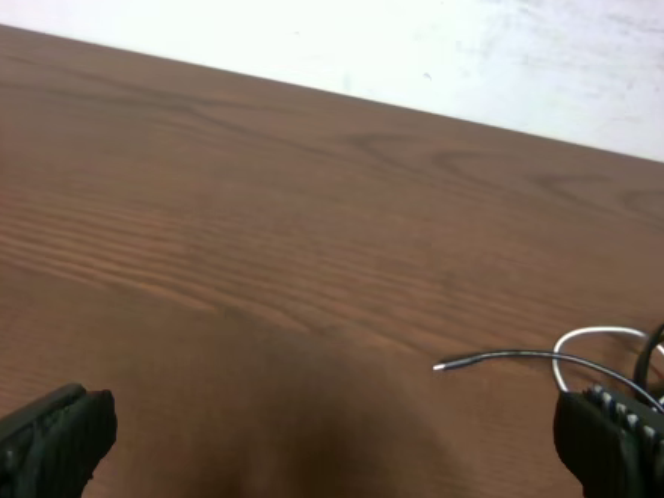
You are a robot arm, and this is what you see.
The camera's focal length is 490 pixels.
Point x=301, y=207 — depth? about 42.1 cm
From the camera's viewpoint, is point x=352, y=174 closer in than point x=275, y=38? yes
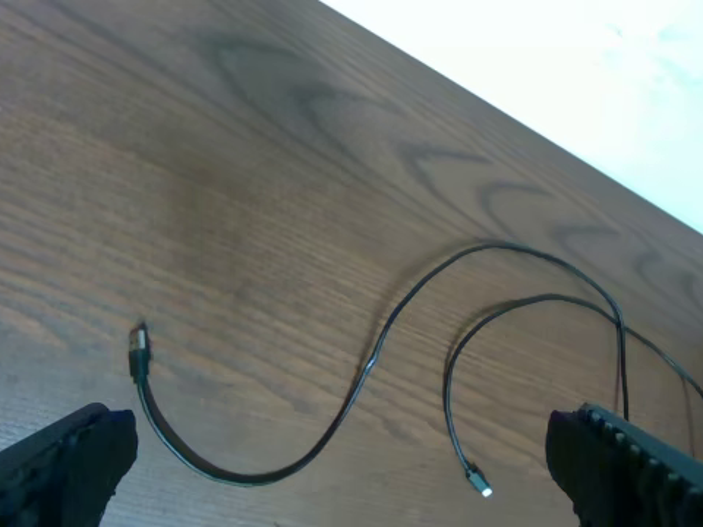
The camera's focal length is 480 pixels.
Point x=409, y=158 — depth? about 45.0 cm
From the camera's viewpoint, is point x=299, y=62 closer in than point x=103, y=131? no
